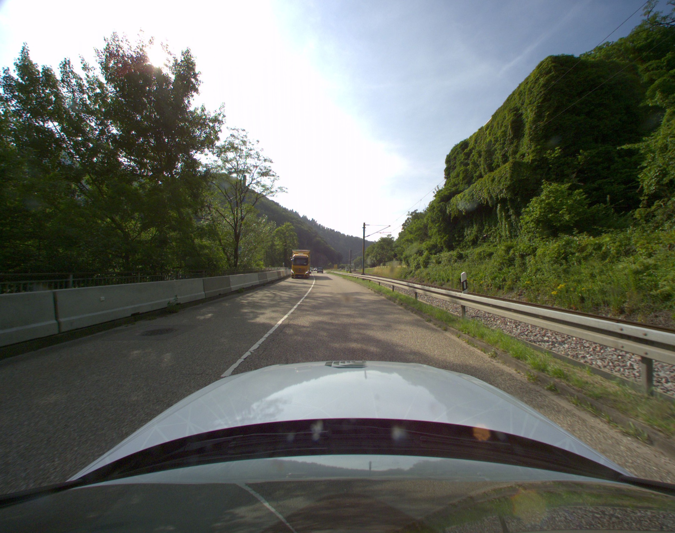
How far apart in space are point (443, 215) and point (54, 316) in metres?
32.6

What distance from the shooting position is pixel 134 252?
8927 mm

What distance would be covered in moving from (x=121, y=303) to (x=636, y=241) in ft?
55.0

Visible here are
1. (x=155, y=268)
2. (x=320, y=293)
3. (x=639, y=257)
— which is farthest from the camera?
(x=320, y=293)

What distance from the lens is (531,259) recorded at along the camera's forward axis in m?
13.5

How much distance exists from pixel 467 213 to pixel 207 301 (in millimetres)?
26666

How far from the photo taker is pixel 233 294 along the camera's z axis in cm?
1446

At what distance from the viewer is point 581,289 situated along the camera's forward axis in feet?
29.0

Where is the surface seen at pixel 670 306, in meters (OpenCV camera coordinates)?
(9.19, 1.16, 7.07)

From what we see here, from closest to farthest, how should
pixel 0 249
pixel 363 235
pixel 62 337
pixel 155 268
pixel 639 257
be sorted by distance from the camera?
pixel 62 337 → pixel 0 249 → pixel 639 257 → pixel 155 268 → pixel 363 235

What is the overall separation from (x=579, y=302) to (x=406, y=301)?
5.87 meters

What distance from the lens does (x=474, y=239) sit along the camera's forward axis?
89.1ft

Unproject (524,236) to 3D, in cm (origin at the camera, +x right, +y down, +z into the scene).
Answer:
(1412, -214, 1952)

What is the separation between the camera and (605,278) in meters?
8.86

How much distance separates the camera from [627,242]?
30.1ft

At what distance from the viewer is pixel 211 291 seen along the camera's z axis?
12.2 metres

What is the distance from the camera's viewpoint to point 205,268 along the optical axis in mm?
14624

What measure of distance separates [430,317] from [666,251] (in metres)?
7.76

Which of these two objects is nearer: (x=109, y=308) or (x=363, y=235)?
(x=109, y=308)

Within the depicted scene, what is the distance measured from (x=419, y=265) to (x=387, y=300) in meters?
21.7

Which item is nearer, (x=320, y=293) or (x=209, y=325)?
(x=209, y=325)

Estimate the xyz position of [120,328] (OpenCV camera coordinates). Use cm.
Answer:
(-578, 163, 660)

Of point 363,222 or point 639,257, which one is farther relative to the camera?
point 363,222
